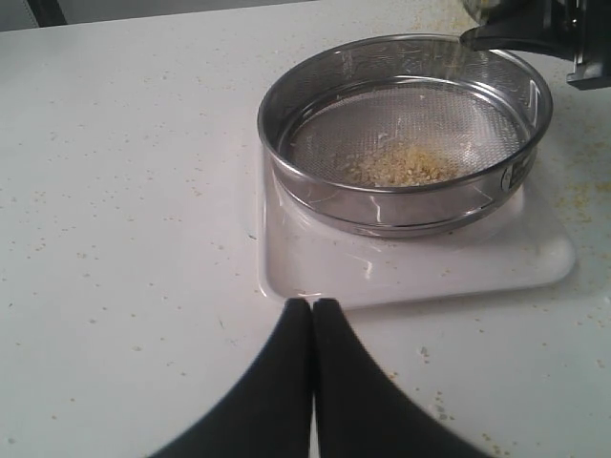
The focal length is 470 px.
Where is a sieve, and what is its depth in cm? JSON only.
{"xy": [400, 204], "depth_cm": 28.0}
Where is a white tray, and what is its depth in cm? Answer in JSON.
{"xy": [400, 273], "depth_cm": 29.7}
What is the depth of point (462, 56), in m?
0.403
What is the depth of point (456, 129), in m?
0.393
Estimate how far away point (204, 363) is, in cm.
26.2
